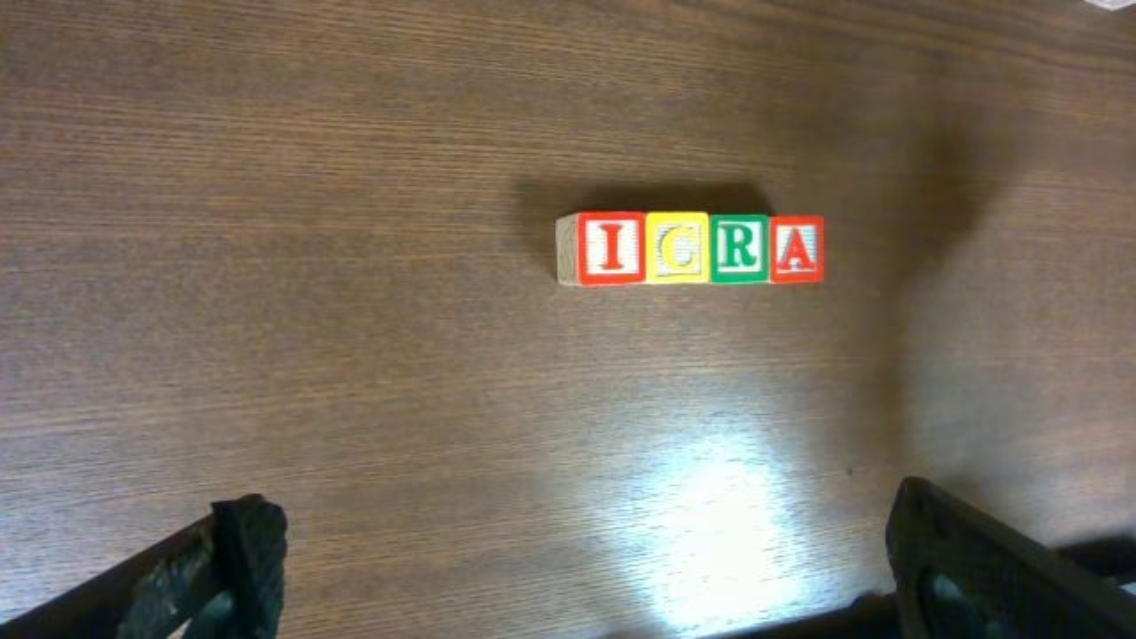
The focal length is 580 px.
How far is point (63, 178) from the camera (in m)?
0.204
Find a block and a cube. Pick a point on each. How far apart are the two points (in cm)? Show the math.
Block: at (677, 229), depth ≈ 24.6 cm
Cube: at (739, 231), depth ≈ 25.5 cm
Difference across the image ≈ 2.9 cm
Depth difference = 25.5 − 24.6 = 0.9 cm
Distance = √(difference across the image² + depth difference²) = √(2.9² + 0.9²) = 3.0 cm
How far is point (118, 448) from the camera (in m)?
0.215
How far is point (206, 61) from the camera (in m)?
0.215
